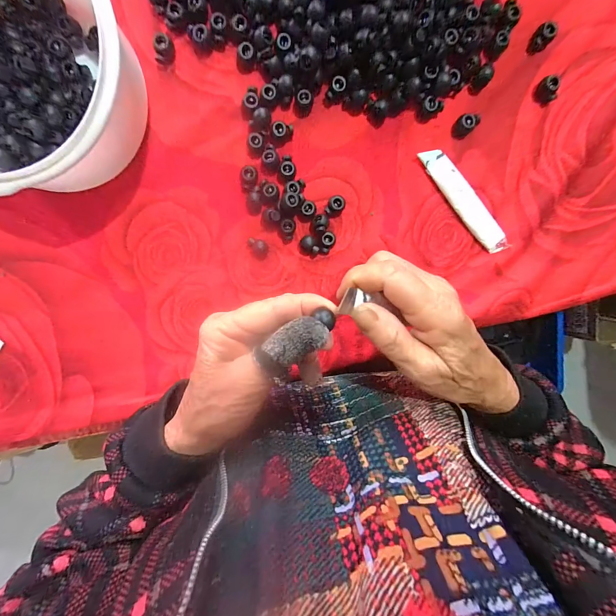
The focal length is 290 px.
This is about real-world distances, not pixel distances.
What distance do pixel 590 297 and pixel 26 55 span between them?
0.515 metres

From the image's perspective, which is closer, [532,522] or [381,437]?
[532,522]

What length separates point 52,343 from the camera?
272mm

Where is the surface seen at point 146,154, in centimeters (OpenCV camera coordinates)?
(-13.8, -13.1, 25.0)

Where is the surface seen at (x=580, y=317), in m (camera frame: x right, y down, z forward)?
(0.512, 0.018, 0.549)

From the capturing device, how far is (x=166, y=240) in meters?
0.266

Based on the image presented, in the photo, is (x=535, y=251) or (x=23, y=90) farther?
(x=535, y=251)

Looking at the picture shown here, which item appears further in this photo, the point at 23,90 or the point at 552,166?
the point at 552,166

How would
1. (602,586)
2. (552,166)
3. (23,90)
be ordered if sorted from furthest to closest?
(552,166) > (23,90) > (602,586)

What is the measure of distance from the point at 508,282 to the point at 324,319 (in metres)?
0.207

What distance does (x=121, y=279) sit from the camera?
26.9 centimetres

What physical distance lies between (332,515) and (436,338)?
115mm

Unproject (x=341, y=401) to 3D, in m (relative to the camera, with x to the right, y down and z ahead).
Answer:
(0.028, 0.079, 0.246)

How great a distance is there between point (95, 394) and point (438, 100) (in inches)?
15.88

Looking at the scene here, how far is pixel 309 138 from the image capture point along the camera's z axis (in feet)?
0.847

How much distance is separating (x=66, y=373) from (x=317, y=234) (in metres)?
0.269

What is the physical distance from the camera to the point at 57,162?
183 mm

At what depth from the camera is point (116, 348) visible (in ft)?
0.905

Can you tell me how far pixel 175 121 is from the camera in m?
0.247

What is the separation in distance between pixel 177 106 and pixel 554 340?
69.8 centimetres

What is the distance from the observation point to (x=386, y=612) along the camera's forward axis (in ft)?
0.389

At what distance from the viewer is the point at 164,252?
267 millimetres

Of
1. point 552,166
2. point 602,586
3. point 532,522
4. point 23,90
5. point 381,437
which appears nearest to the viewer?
point 602,586
